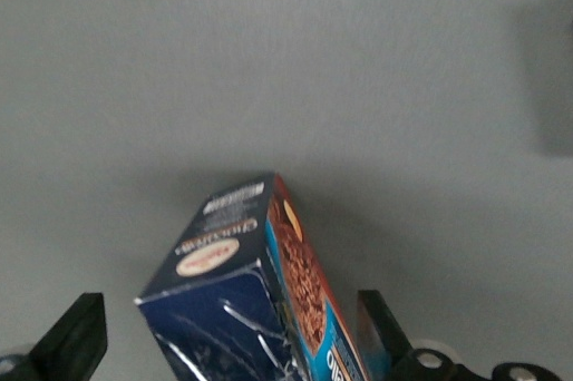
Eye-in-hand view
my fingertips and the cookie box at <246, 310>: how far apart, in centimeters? 4.3 centimeters
